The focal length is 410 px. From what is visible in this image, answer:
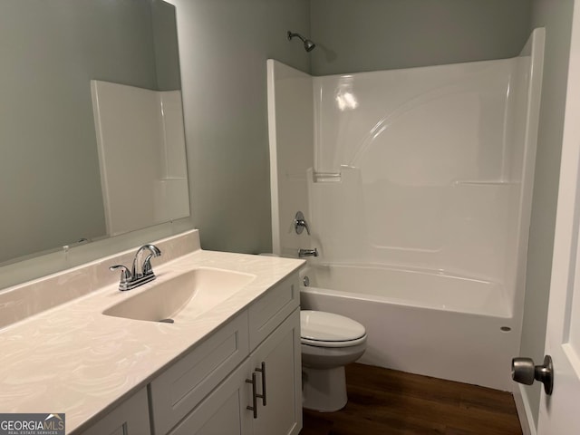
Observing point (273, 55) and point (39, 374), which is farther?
point (273, 55)

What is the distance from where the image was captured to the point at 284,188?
2.75 meters

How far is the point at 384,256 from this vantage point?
3.21 meters

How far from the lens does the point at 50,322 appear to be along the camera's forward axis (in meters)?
1.18

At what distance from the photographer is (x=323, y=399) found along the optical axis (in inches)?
83.5

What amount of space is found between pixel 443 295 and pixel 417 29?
1.91 metres

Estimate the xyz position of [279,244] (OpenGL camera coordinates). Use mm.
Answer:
(-68, -175, -2689)

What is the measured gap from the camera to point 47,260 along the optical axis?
1302mm

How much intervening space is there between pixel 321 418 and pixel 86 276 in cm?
135

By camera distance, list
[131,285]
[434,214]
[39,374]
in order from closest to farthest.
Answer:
[39,374]
[131,285]
[434,214]

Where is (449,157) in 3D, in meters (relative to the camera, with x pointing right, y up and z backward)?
(1.14, 0.43, -2.94)

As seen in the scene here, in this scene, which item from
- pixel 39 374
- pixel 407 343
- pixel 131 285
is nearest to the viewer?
pixel 39 374

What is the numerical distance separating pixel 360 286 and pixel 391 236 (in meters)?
0.46

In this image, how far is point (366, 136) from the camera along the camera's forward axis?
10.3ft

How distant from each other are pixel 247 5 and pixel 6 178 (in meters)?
1.67

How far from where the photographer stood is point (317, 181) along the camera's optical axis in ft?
10.9

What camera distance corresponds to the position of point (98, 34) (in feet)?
4.74

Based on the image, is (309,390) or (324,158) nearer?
(309,390)

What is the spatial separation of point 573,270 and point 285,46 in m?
2.49

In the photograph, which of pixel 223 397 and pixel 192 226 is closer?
pixel 223 397

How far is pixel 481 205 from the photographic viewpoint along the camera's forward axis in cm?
288

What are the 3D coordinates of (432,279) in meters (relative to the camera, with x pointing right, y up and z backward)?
(1.05, -0.46, -3.02)

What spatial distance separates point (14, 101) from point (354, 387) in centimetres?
208
